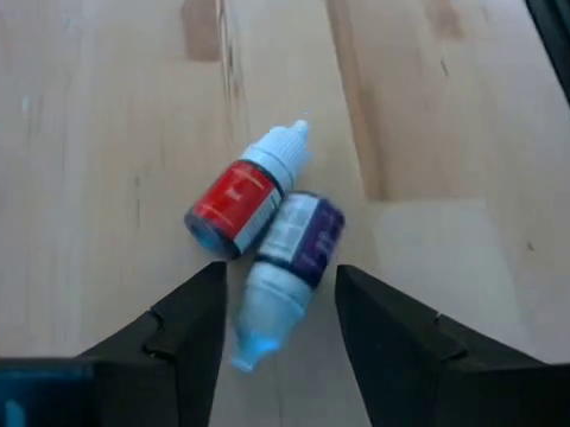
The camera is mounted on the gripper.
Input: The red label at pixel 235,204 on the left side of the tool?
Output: yes
